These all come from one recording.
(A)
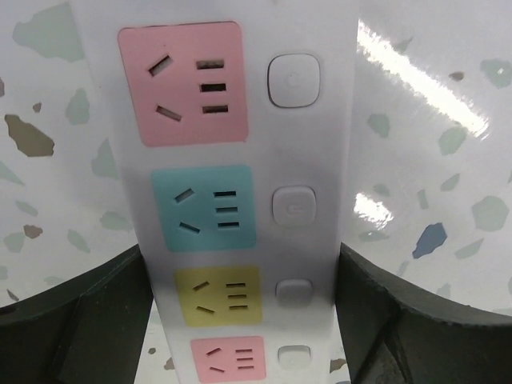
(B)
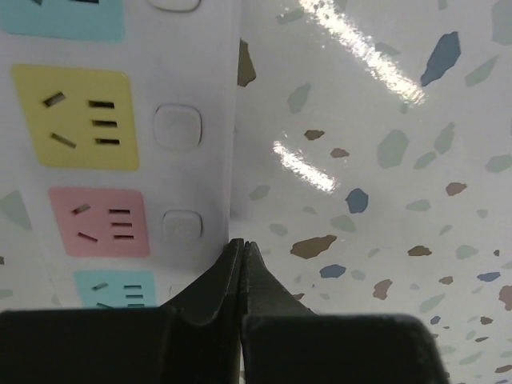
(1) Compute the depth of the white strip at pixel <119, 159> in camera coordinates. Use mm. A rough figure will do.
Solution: approx. 103 mm
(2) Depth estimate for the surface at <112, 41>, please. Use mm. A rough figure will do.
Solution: approx. 85 mm
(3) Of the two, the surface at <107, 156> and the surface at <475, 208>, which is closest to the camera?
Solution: the surface at <107, 156>
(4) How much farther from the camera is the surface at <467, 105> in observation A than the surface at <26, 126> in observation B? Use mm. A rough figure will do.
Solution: 25 mm
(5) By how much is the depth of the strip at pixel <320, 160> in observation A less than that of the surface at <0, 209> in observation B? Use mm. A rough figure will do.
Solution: 50 mm
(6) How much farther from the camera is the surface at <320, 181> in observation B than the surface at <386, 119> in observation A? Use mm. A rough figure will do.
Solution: 31 mm
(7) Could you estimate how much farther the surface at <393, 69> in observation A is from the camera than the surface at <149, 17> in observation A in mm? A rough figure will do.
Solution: approx. 35 mm
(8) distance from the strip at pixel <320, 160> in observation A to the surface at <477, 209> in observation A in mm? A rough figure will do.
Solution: approx. 89 mm
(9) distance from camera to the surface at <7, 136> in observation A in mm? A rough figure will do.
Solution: approx. 141 mm
